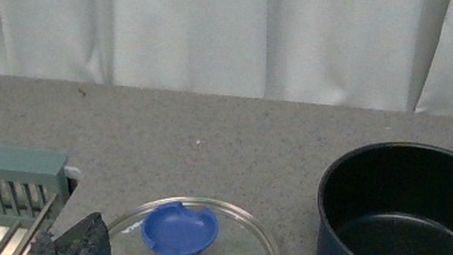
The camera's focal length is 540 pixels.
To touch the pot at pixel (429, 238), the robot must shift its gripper 5 in to the right, 11 in down and 12 in forward.
